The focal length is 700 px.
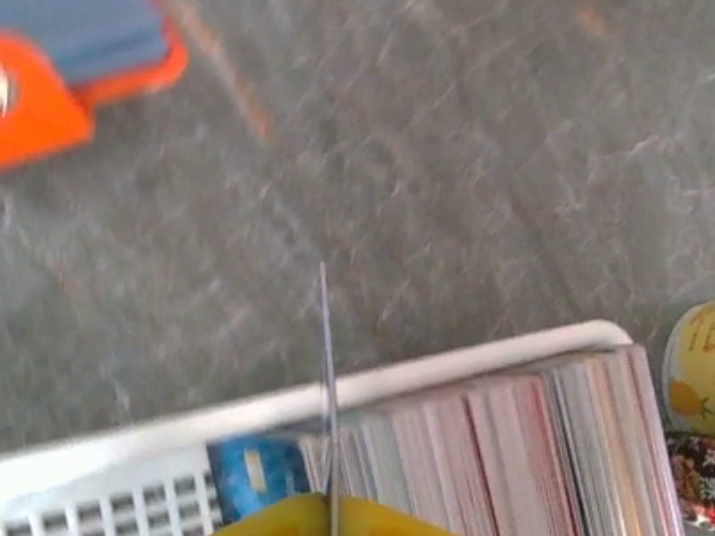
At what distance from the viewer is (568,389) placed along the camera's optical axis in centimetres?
21.8

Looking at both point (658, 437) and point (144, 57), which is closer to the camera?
point (144, 57)

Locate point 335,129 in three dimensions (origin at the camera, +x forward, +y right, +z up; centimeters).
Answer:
(25.2, -0.8, 5.0)

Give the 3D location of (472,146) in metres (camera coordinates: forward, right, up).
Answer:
(0.278, 0.046, 0.048)

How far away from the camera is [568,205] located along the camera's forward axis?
29.9cm

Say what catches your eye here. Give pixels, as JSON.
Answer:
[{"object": "single card", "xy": [329, 353]}]

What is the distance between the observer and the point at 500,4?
0.955 feet

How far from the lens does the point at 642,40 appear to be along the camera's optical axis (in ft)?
1.078

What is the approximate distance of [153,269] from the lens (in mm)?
219

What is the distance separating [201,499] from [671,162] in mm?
258

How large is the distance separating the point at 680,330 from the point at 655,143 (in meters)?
0.087

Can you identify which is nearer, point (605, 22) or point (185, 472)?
point (185, 472)

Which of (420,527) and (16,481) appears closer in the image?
(420,527)

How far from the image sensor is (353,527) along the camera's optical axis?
0.262ft

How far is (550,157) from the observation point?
0.973 ft

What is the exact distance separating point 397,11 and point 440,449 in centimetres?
16.7

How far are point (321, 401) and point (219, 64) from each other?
0.119 meters

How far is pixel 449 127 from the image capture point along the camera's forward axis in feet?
0.900
